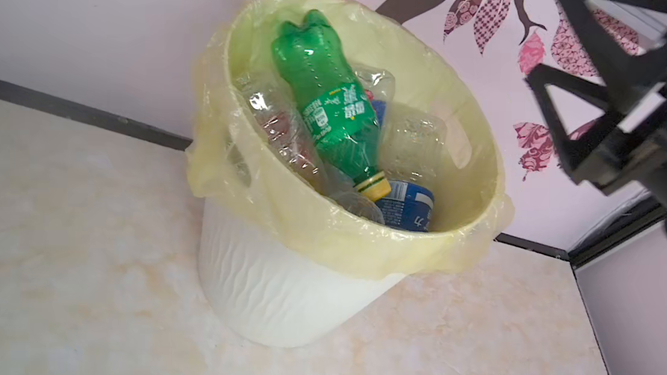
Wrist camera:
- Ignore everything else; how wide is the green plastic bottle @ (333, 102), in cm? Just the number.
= 5.6
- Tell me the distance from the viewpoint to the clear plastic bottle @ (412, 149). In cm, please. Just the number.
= 48.9
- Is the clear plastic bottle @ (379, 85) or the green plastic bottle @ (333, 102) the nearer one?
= green plastic bottle
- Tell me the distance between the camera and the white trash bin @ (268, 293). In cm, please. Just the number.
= 38.2
